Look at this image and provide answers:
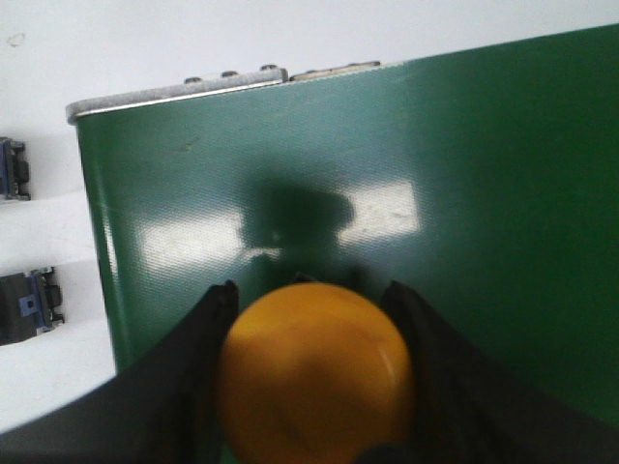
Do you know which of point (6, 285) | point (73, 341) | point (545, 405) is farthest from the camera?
point (73, 341)

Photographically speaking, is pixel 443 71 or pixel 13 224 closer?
pixel 443 71

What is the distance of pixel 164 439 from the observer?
0.07m

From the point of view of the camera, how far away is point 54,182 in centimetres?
23.8

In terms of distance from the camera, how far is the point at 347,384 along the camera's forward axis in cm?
9.3

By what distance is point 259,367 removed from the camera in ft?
0.31

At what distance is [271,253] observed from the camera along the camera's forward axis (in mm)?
167

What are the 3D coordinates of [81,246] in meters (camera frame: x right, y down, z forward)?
(-0.113, 0.018, 0.237)

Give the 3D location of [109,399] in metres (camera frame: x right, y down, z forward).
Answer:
(-0.030, 0.028, 0.071)

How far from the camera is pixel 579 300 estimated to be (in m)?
0.17

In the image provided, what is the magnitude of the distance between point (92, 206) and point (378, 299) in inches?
4.21

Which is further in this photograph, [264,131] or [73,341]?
[73,341]

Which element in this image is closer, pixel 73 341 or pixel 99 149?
pixel 99 149

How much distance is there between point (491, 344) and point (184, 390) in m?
0.12

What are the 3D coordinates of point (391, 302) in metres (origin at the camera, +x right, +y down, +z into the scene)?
(0.021, 0.023, 0.121)

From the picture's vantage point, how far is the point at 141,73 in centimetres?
23.9

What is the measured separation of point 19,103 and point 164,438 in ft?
0.75

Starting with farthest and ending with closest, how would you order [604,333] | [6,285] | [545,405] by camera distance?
[6,285], [604,333], [545,405]

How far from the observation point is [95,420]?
0.07 m

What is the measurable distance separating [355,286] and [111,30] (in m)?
0.18

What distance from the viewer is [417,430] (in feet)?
0.31

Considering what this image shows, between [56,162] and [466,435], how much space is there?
0.755 ft

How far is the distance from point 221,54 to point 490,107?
0.14 m
